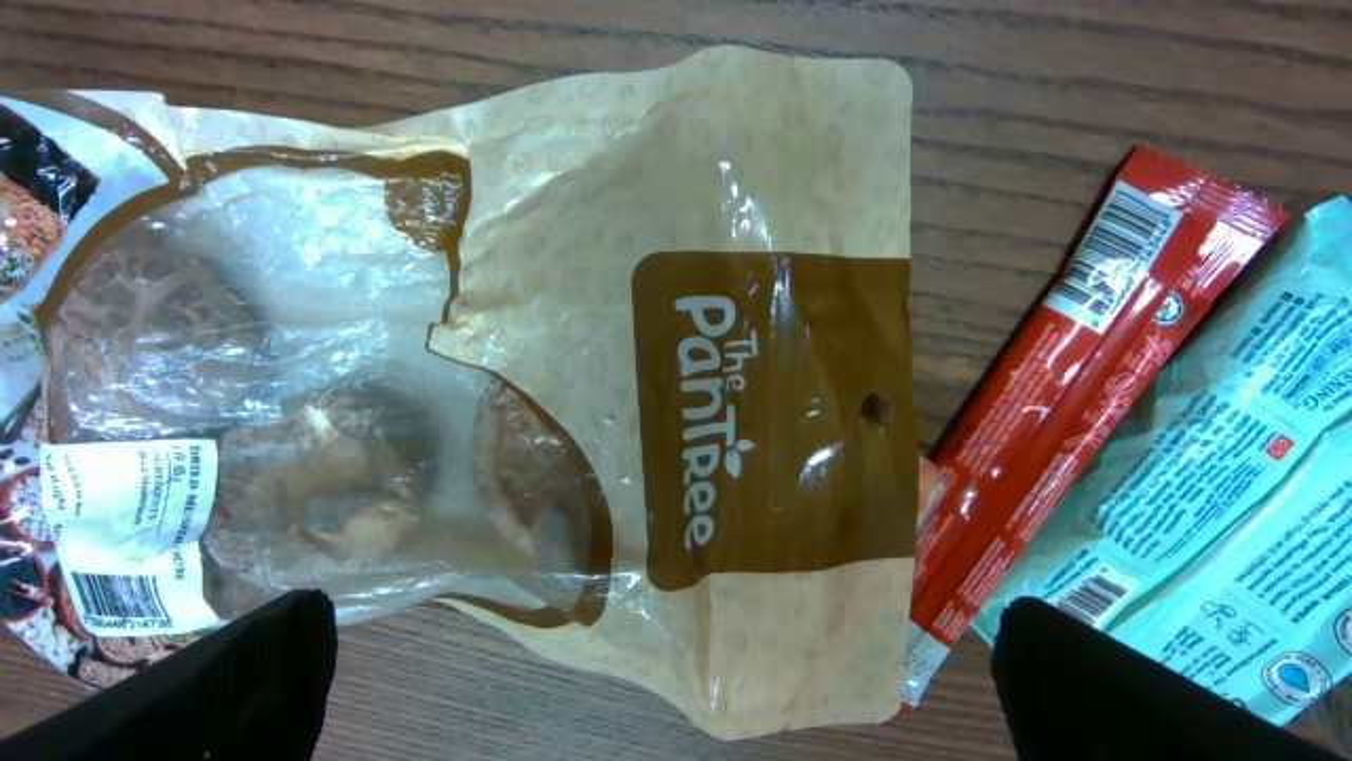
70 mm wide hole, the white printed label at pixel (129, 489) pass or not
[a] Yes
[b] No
a
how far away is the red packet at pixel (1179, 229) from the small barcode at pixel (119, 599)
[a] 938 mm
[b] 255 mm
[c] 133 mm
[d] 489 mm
b
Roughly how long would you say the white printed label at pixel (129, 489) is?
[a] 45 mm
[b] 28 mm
a
